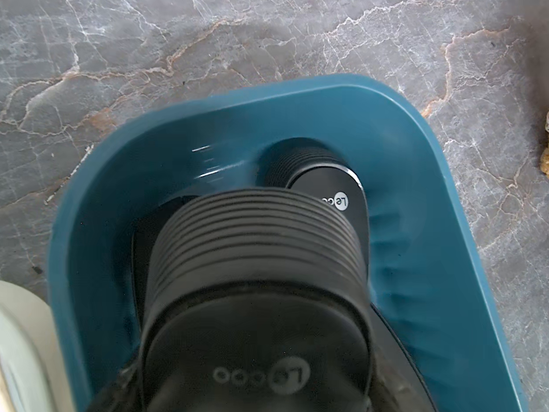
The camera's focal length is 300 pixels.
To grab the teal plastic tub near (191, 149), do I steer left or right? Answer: Pretty sure it's left.
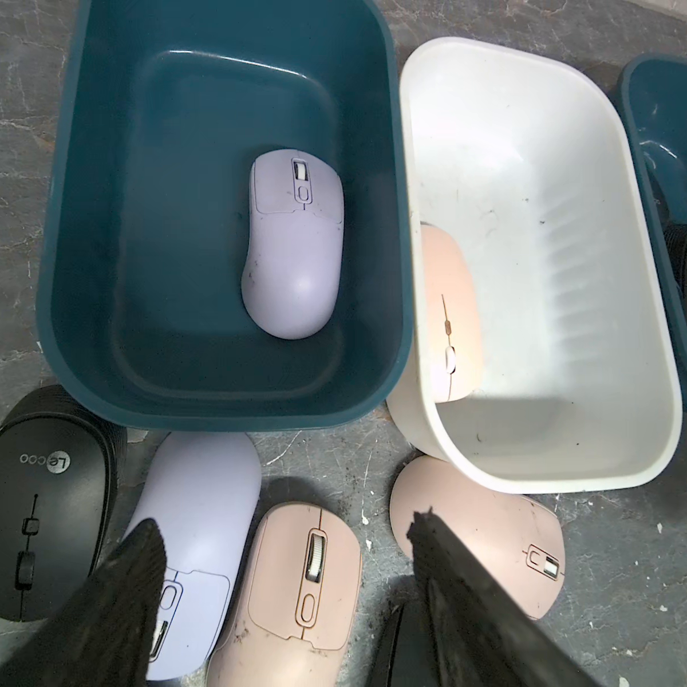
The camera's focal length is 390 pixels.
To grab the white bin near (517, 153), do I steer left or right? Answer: Pretty sure it's right.
